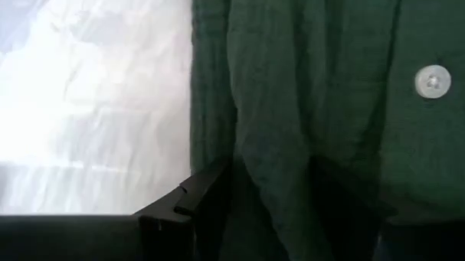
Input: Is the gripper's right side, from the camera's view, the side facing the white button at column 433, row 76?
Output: Yes.
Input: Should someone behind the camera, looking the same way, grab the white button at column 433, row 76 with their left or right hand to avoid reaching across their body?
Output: Right.
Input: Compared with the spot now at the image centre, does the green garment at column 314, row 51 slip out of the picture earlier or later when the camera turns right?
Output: Later.
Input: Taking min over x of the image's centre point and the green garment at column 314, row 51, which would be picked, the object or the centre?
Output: The centre.
